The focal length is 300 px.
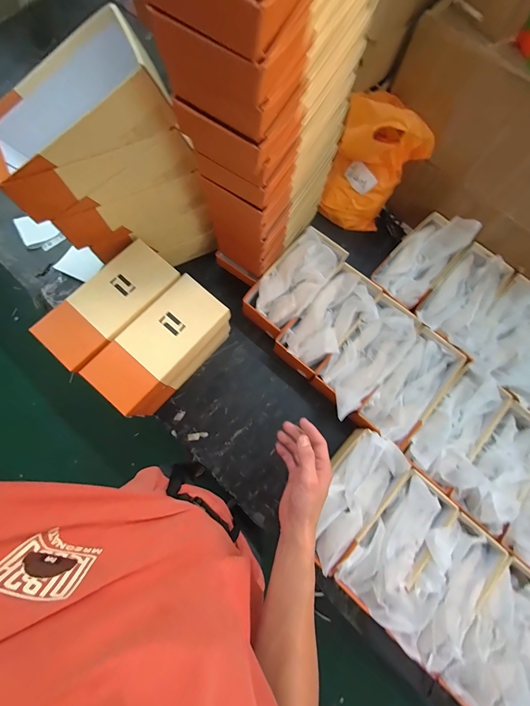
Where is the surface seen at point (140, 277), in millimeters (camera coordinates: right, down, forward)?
(-254, -153, 620)

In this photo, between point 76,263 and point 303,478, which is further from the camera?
point 76,263

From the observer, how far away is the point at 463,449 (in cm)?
67.0

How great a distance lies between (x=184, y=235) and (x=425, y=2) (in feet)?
2.042

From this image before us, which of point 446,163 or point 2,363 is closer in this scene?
point 446,163

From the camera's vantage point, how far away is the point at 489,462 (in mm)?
668

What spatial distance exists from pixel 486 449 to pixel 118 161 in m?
0.922

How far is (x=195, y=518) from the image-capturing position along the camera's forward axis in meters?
0.443

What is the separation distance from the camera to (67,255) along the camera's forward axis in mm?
843

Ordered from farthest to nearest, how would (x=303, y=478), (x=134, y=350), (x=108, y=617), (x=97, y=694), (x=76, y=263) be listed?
(x=76, y=263), (x=134, y=350), (x=303, y=478), (x=108, y=617), (x=97, y=694)

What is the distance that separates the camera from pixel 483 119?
62.7cm

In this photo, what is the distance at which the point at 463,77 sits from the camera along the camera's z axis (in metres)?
0.606

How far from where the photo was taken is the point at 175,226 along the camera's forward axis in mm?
696

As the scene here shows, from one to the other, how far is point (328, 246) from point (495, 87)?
0.414 m

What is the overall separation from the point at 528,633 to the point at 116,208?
3.742 ft

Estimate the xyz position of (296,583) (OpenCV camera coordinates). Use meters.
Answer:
(0.040, 0.296, 0.391)

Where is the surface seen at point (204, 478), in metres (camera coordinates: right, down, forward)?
(-0.272, 0.560, 1.359)

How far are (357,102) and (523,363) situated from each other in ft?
2.265

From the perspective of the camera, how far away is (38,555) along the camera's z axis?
0.248m

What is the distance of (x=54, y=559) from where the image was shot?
9.77 inches

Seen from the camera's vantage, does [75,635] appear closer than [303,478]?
Yes

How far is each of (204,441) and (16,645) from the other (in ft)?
1.859

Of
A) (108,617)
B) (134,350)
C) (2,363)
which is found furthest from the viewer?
(2,363)
